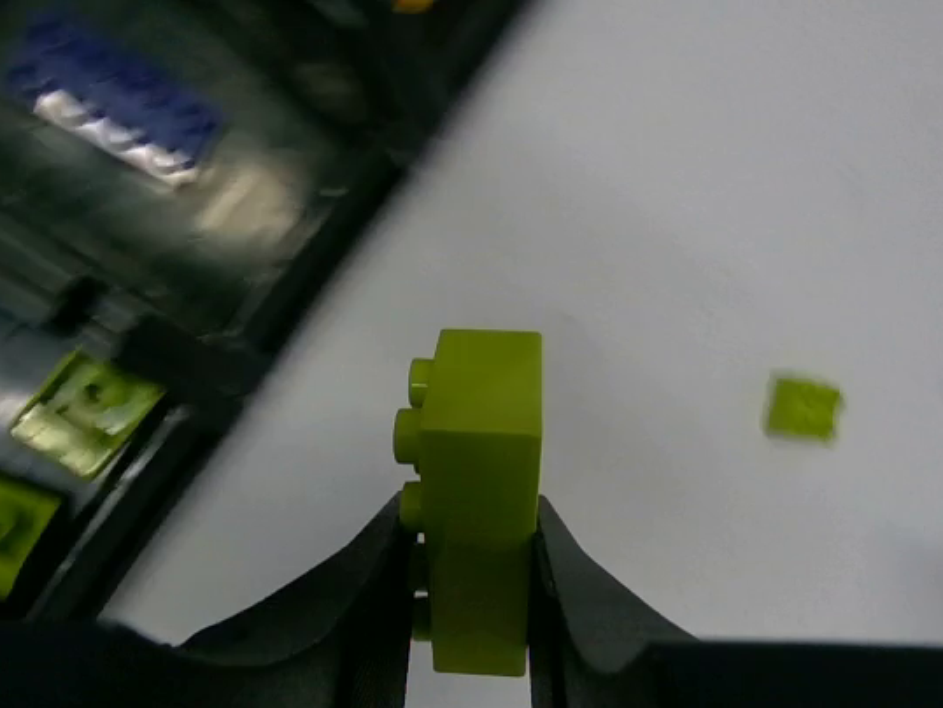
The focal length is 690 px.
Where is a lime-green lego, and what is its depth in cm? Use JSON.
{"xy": [477, 474], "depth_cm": 10.8}
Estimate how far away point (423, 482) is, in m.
0.11
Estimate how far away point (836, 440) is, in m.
0.39
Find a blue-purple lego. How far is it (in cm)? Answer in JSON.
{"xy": [107, 107], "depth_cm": 23.8}
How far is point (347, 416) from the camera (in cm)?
29.3
